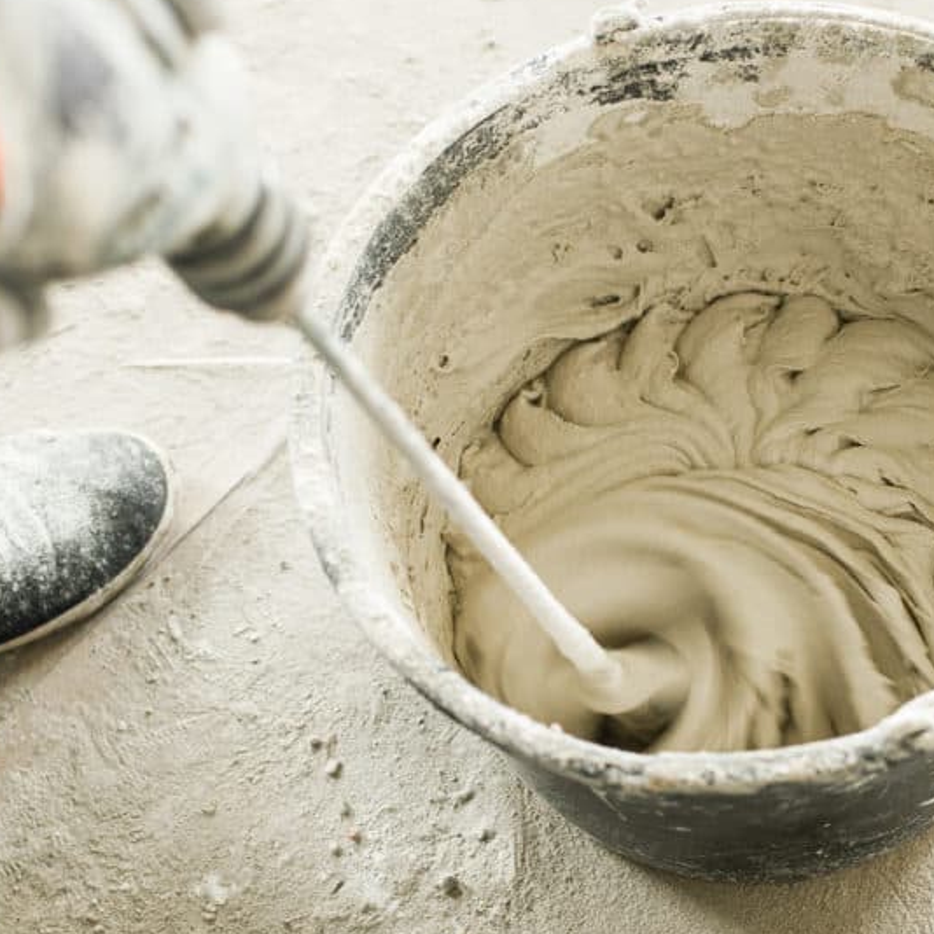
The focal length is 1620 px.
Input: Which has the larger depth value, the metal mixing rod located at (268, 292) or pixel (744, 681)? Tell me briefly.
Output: The farther one is pixel (744, 681).
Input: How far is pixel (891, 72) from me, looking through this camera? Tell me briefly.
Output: That's 844 millimetres.
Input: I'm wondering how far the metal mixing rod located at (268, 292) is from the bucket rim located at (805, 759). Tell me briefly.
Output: The distance is about 286 millimetres.
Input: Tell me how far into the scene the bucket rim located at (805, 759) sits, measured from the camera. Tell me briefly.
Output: Looks like 667 millimetres.
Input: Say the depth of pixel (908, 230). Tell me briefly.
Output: Estimated at 949 millimetres.
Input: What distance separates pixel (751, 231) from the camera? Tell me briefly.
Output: Pixel (751, 231) sits about 989 millimetres away.
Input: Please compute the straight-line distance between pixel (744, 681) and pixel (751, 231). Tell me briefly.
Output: Roughly 278 millimetres.
